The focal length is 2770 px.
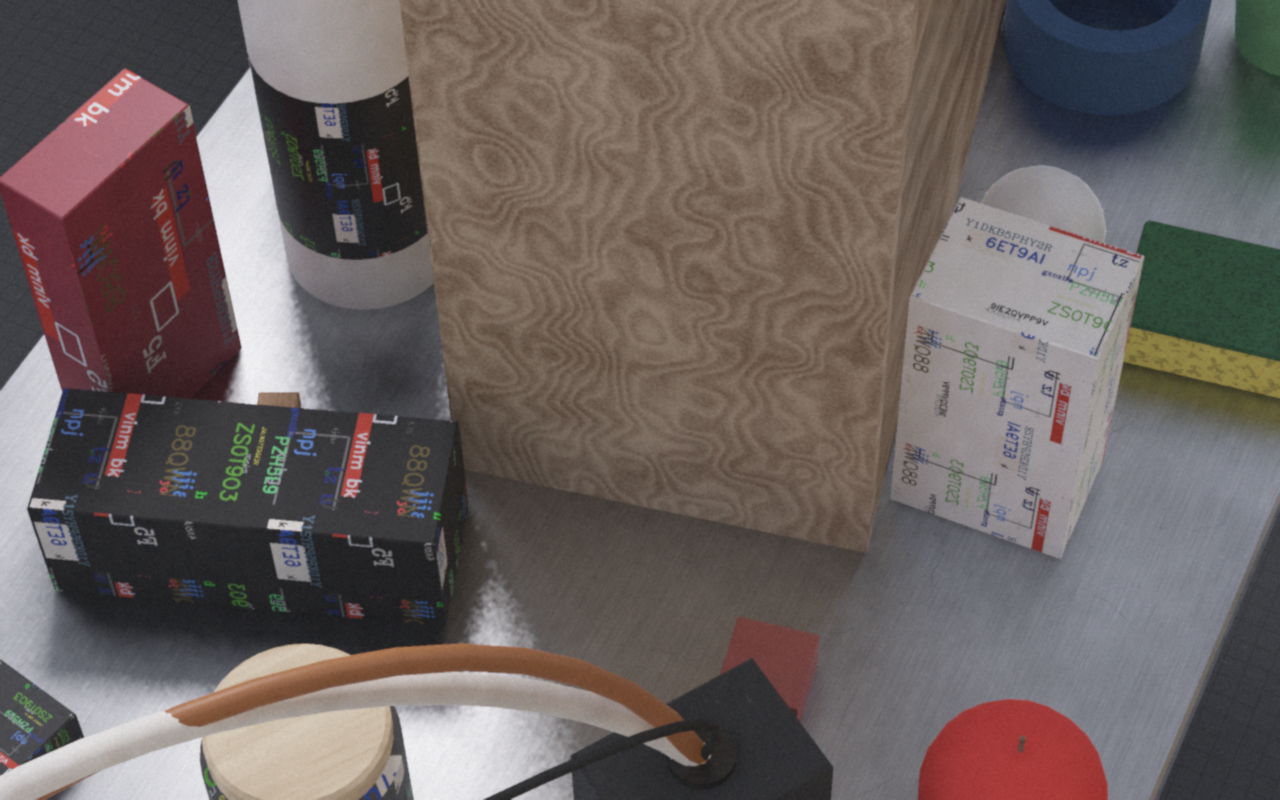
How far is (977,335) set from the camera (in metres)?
1.221

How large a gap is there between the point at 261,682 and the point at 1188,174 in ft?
2.242

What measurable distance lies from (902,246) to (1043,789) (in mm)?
356

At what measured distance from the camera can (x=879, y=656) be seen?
1294 mm

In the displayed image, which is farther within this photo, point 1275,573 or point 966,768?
point 1275,573

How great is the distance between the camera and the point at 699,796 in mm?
1150

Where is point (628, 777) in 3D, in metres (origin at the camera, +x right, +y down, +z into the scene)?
(-0.005, 0.158, 1.156)

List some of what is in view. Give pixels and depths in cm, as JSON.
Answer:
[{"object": "box", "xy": [124, 246], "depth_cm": 127.6}]

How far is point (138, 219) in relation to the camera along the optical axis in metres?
1.275

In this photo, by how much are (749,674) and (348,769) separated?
0.178 meters

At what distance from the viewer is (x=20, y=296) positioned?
2225 mm

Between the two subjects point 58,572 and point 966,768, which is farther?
point 58,572

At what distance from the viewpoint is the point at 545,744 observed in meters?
1.269

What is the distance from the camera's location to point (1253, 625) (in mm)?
2019

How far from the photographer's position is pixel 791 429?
126.5cm

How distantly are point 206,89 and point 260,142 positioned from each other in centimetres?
88.7

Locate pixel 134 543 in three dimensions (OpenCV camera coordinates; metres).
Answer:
(-0.234, 0.066, 1.281)

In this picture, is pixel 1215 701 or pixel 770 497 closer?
pixel 770 497
